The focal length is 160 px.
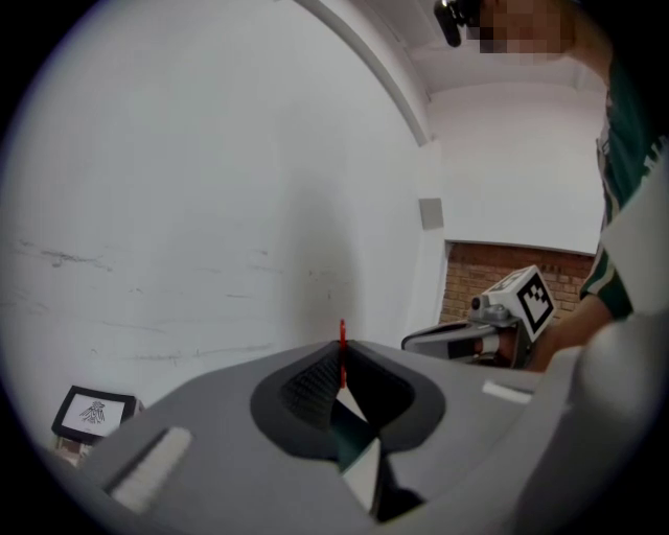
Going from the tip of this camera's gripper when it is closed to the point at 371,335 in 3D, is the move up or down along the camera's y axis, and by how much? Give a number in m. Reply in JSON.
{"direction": "down", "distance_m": 0.248}

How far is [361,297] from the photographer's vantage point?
0.547 m

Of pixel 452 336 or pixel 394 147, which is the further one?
pixel 394 147

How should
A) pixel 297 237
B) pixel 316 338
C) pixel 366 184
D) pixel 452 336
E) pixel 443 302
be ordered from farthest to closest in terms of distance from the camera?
pixel 443 302 > pixel 366 184 > pixel 316 338 > pixel 297 237 > pixel 452 336

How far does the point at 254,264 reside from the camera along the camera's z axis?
27.8 cm

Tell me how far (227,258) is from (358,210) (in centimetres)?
39.2

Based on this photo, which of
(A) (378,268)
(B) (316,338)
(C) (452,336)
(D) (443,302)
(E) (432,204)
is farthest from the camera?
(D) (443,302)

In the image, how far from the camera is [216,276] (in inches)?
9.02

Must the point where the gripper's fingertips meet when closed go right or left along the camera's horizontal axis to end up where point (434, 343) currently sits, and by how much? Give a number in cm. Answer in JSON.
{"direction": "right", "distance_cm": 9.6}

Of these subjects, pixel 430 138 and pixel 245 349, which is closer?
pixel 245 349

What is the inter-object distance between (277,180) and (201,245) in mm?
190

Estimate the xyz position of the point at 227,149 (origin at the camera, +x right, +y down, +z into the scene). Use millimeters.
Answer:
(-191, -204, 207)

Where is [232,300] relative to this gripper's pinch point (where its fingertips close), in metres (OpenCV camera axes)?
(-0.194, 0.009, 0.141)

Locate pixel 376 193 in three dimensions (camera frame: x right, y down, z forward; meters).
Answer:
(0.155, -0.273, 0.559)

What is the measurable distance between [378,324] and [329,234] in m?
0.479

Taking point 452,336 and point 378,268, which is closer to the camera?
point 452,336

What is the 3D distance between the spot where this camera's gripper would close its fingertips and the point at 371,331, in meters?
0.585

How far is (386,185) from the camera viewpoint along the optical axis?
60.3 cm

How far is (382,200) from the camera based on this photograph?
1.933ft

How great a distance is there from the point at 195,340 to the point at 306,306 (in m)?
0.245

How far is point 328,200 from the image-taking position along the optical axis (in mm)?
395

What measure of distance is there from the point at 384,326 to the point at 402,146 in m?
0.972

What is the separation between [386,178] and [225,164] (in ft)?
1.942

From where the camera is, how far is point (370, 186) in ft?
1.720

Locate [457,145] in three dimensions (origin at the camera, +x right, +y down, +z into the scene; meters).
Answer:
(0.928, -0.921, 0.850)

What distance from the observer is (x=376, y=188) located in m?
0.554

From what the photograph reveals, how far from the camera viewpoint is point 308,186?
1.136 ft
